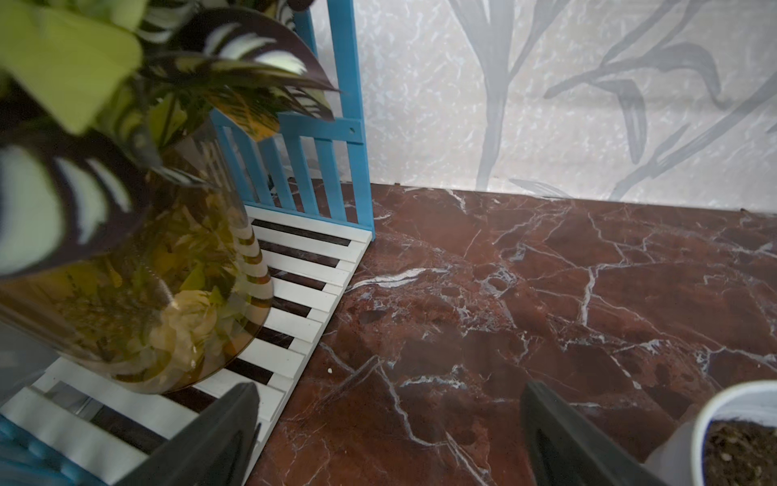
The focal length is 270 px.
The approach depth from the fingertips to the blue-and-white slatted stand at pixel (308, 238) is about 24.0 cm.
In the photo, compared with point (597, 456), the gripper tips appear higher.
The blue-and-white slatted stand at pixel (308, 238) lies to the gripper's left.
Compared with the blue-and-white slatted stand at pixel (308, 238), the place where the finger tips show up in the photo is lower.
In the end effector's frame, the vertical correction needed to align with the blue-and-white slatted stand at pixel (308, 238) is 6.1 cm down.
